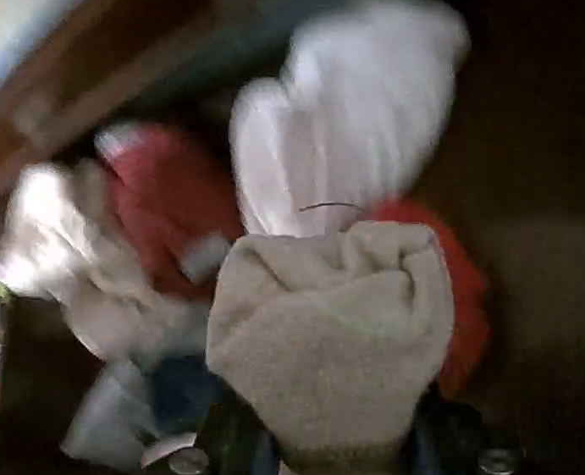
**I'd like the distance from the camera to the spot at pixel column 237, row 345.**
I'd estimate 3.8 inches.

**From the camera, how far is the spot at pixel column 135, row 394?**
Somewhere near 9.8 inches.

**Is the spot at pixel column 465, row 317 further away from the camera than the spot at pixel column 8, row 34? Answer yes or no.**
No

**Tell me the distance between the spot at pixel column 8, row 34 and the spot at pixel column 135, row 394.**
approx 7.3 inches

